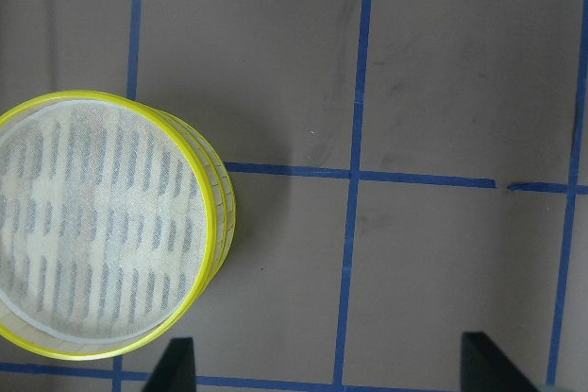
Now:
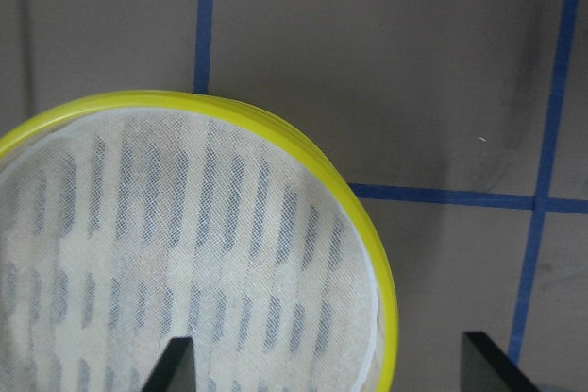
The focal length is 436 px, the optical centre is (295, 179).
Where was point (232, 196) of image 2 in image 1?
[132, 154]
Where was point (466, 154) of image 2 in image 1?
[303, 142]
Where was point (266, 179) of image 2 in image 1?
[151, 144]
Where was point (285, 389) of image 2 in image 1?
[165, 274]
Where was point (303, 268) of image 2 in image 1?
[173, 197]
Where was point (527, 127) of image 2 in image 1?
[341, 124]
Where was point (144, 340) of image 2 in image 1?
[80, 243]
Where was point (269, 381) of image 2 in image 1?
[155, 268]
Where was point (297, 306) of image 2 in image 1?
[171, 220]
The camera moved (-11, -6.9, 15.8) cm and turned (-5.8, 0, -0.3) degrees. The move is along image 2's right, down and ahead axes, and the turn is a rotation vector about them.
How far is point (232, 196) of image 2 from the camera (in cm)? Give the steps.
Same point in image 1: (132, 154)
Lens distortion: small
Corrected for the turn = (132, 154) rotated by (5.8, 0, 0.3) degrees = (130, 108)
Disparity in x = 130 − 232 = -102 px
Pixels from centre = 130 − 295 = -165 px
Depth = (focal length × move right − pixels from centre × move ahead) ÷ disparity = (436 × (-11) − (-165) × 15.8) ÷ (-102) = (-4796 − (-2607)) ÷ (-102) = -2189 ÷ (-102) = 21.5 cm
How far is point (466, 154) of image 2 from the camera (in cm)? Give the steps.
Same point in image 1: (303, 142)
Lens distortion: small
Corrected for the turn = (303, 142) rotated by (5.8, 0, 0.3) degrees = (303, 97)
Disparity in x = 303 − 466 = -163 px
Pixels from centre = 303 − 295 = 8 px
Depth = (focal length × move right − pixels from centre × move ahead) ÷ disparity = (436 × (-11) − 8 × 15.8) ÷ (-163) = (-4796 − 126.4) ÷ (-163) = -4922.4 ÷ (-163) = 30.2 cm
